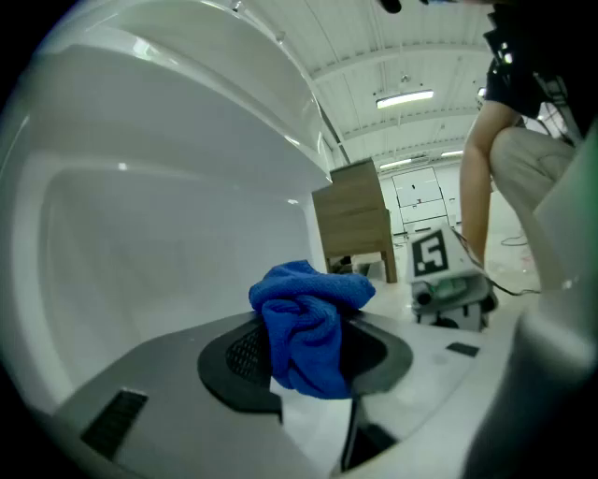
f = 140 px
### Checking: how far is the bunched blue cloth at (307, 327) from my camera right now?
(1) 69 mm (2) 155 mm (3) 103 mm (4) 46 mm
(1)

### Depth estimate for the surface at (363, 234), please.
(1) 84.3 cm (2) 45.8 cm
(1)

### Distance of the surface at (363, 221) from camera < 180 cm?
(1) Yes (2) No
(1)

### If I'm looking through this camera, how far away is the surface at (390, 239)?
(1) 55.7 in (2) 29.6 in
(2)

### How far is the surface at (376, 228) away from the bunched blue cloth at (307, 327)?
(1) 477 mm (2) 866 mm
(2)

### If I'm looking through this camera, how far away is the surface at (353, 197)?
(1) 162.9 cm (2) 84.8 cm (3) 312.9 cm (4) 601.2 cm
(2)

